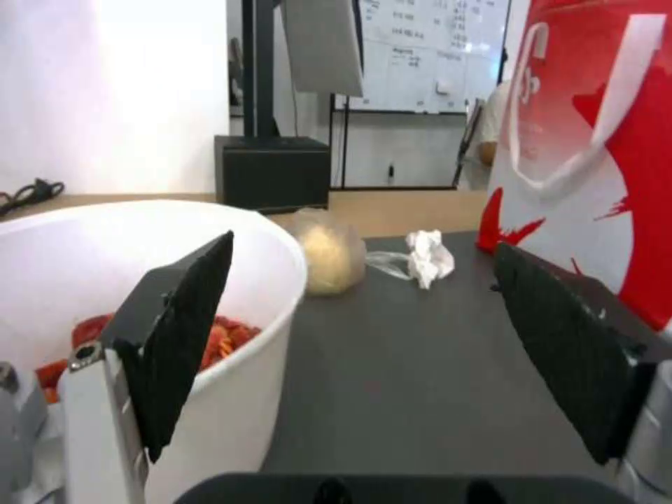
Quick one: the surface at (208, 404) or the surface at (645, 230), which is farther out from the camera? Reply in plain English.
That's the surface at (645, 230).
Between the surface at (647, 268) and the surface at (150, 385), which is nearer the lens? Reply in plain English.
Should be the surface at (150, 385).
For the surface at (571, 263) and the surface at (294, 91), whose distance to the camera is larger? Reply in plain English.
The surface at (294, 91) is the more distant one.
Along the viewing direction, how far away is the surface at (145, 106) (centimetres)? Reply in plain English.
Roughly 64.3 cm from the viewpoint.
